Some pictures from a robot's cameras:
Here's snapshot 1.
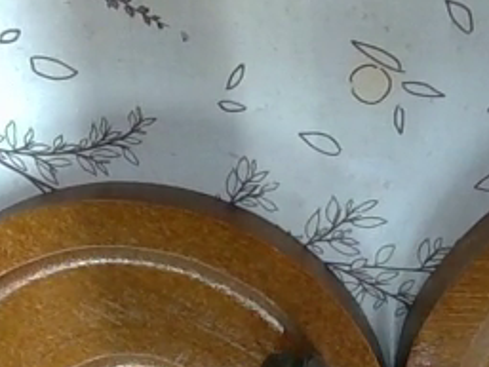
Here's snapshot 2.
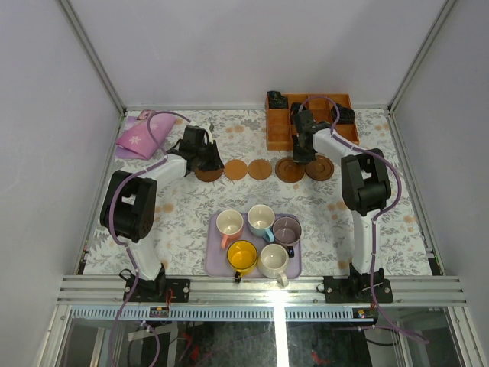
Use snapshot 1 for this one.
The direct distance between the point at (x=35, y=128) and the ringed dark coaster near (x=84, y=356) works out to 46 millimetres.
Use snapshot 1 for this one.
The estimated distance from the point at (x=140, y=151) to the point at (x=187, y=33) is 24 millimetres.
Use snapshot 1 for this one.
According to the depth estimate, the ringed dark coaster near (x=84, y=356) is 150 millimetres from the camera.
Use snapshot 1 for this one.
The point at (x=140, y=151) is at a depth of 146 millimetres.
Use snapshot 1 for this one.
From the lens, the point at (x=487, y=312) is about 137 millimetres away.
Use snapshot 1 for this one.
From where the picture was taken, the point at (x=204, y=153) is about 145 millimetres away.
